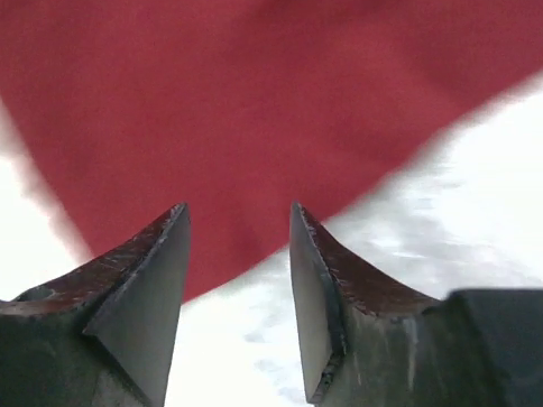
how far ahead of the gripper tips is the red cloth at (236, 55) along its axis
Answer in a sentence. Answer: To be level with the red cloth at (236, 55), the gripper must still advance 3.8 inches.
